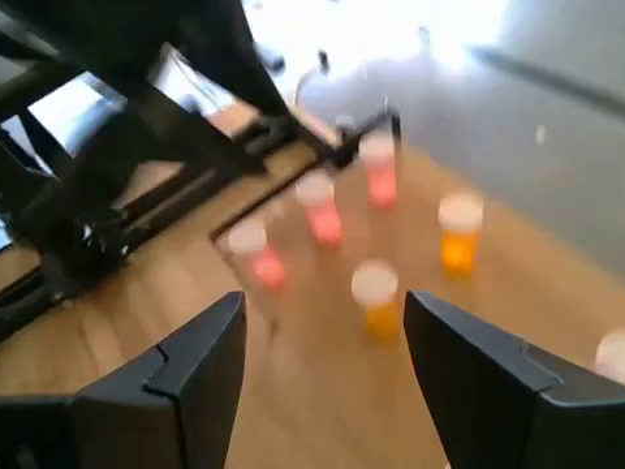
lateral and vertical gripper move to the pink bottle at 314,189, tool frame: right 0.2 inches, down 0.9 inches
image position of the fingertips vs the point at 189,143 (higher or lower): lower
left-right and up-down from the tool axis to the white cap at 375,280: right 1.5 inches, down 2.3 inches
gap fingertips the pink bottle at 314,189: 8.4 inches
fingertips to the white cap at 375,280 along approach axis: 5.2 inches
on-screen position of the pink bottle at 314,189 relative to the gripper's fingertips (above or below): above
